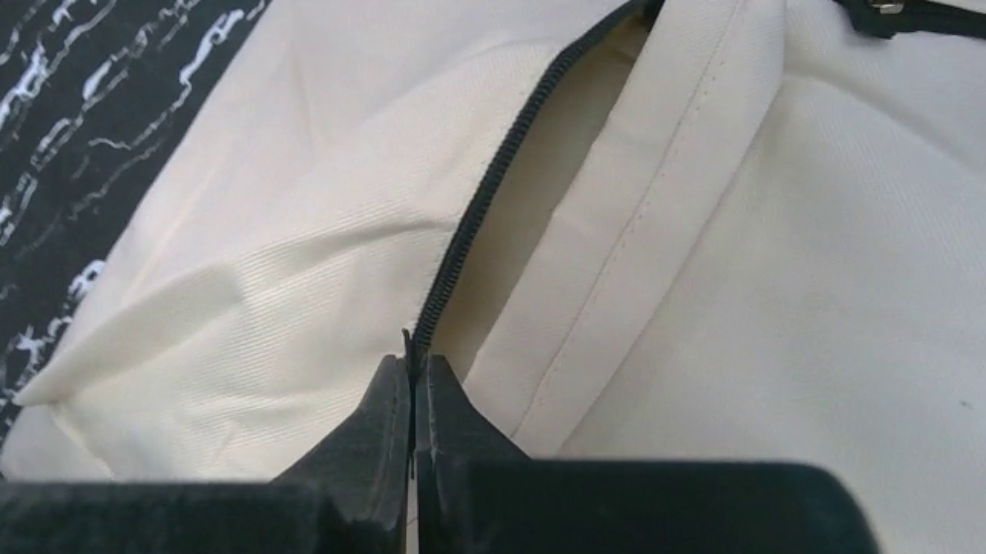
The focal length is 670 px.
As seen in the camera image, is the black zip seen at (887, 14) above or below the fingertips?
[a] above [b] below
a
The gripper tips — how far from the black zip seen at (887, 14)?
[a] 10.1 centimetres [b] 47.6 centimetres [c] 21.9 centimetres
c
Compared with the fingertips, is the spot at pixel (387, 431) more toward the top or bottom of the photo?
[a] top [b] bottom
b
